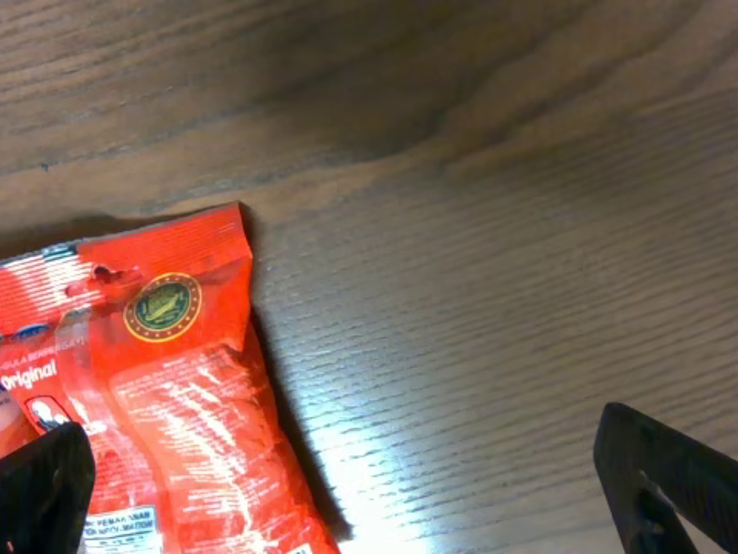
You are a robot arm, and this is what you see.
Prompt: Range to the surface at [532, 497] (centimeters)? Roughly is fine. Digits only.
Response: 22

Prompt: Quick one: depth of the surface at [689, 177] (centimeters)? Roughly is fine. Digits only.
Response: 21

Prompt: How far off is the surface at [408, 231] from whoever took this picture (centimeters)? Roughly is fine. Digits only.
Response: 20

